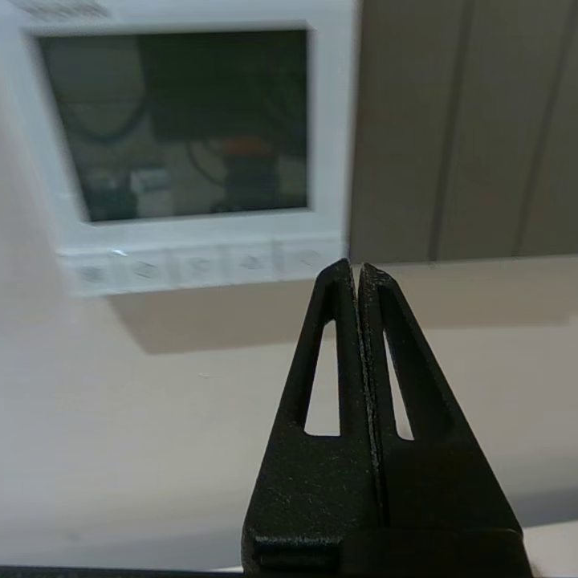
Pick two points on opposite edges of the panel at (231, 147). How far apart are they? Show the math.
True span ≈ 8.6 cm
Edge pixels: (22, 147), (349, 147)
Span in pixels = 349 - 22 = 327 px
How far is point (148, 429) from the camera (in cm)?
23.5
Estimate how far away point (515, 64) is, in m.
0.142
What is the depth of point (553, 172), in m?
0.162
